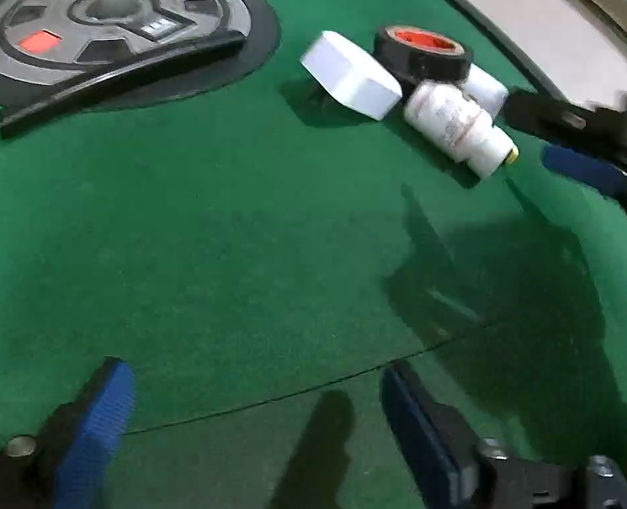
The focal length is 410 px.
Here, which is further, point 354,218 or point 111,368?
point 354,218

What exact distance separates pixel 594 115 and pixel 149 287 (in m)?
0.18

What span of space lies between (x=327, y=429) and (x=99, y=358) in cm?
8.1

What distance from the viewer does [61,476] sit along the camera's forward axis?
59 millimetres

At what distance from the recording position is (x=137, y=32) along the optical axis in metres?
0.21

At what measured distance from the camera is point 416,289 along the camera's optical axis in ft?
0.58

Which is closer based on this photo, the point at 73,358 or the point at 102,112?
the point at 73,358

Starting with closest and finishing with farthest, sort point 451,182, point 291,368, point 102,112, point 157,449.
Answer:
point 157,449, point 291,368, point 102,112, point 451,182

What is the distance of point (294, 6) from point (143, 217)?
24.1 cm

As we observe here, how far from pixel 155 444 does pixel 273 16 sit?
28.5 centimetres

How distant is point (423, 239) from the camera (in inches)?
7.61

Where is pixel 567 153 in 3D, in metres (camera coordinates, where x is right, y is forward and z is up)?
(0.159, 0.211, 0.061)

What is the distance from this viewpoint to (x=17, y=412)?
0.10 metres

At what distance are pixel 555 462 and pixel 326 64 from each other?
233mm

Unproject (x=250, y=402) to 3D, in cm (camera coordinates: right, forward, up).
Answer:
(-2.0, 12.9, -4.9)

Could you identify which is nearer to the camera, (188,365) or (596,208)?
(188,365)

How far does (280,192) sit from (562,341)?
17.3 cm

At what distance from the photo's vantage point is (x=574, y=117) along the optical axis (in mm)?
136

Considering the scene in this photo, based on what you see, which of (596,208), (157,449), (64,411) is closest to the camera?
(64,411)

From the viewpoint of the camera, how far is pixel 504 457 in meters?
0.07

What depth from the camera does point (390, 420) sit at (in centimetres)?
10.6

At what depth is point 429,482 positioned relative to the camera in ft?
0.26

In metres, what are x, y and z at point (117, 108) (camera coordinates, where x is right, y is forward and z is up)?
(-0.094, 0.175, 0.073)
